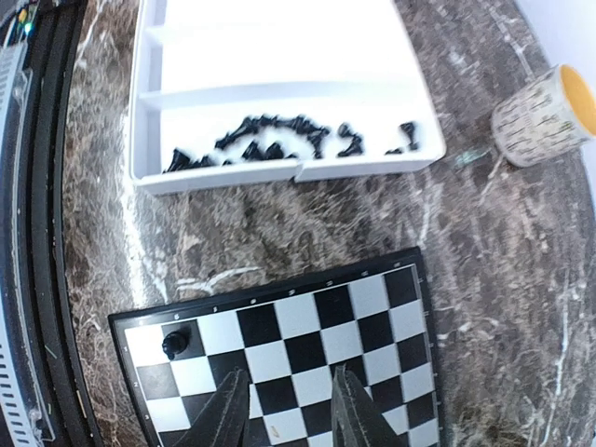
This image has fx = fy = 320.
Q1. Give me the range from the camera to the spot at x=232, y=384. I need it in inches.
A1. 3

Q2. What's the camera's distance to the spot at x=109, y=277, in inches?
A2. 10

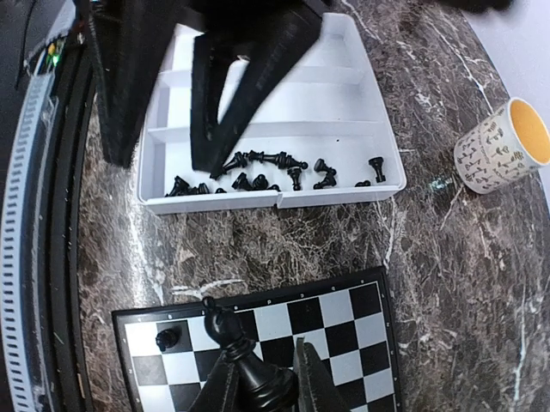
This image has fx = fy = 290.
Q3. Give me the range from the camera to the spot at x=22, y=117. I need it in inches.
A3. 12

Q4. What's the camera's distance to the spot at x=407, y=169, in inches?
A4. 13

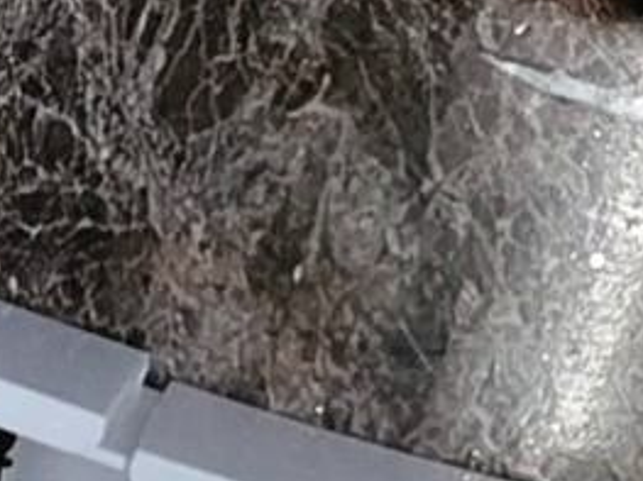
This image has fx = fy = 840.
Q5. Give me the range from the camera to the spot at x=69, y=321. I need it in inches.
A5. 5

Q6. What's the camera's distance to the spot at x=468, y=372, in inches?
A6. 5

